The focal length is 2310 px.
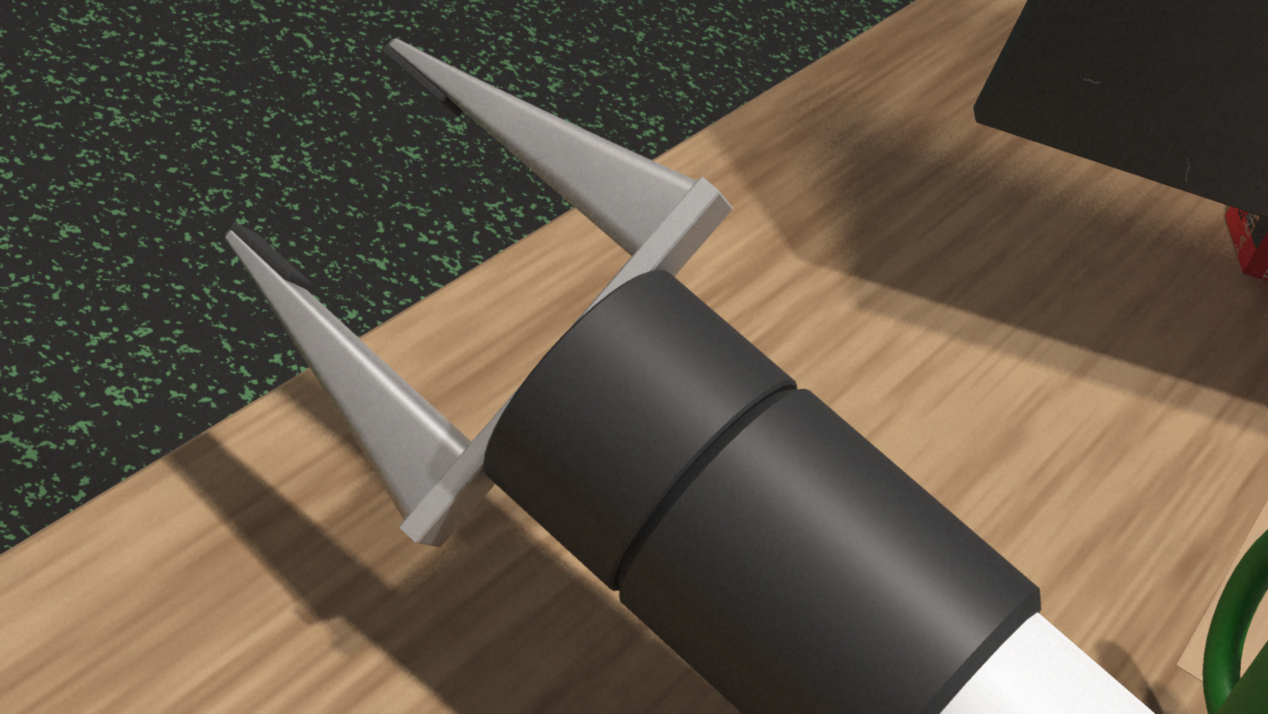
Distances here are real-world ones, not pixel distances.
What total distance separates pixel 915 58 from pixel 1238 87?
24.5cm

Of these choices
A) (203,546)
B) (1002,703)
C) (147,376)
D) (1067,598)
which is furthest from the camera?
(147,376)

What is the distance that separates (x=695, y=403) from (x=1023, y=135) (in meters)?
0.228

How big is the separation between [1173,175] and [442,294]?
0.220 m

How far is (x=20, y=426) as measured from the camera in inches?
72.00

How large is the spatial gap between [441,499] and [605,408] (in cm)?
5.1

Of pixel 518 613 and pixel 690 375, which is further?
pixel 518 613

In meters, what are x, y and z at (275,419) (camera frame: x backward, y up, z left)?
(-0.606, -0.017, 0.094)

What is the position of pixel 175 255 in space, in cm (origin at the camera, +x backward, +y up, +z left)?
(-206.7, 9.1, 41.1)

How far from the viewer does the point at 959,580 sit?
1.574ft

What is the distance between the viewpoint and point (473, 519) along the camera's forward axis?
0.602 metres

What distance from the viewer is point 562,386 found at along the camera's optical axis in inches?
19.49

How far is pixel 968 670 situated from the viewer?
0.471 meters

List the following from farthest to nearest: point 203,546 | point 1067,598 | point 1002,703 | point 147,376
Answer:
point 147,376, point 1067,598, point 203,546, point 1002,703

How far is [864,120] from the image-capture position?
84.8cm

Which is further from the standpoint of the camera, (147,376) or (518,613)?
(147,376)

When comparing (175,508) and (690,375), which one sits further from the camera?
(175,508)

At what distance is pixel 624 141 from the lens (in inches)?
97.97

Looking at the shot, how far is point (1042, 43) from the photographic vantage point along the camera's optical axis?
0.662 m

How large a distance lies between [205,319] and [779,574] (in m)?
1.587

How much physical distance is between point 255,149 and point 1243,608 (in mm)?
1740

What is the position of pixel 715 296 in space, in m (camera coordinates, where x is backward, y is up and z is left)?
(-0.722, 0.019, -0.025)

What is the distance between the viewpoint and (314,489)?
590 millimetres
